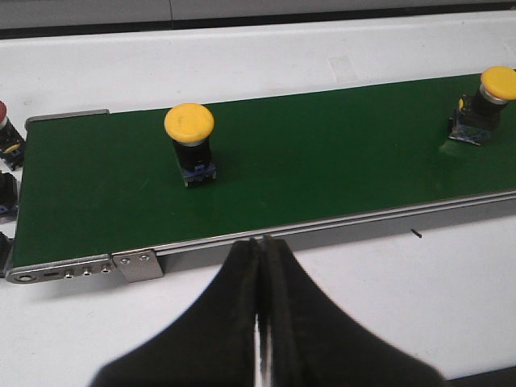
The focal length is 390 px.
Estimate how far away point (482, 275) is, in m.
0.403
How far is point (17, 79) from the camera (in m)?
0.497
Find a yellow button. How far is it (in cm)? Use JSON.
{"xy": [189, 121], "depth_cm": 30.0}
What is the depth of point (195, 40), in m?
0.554
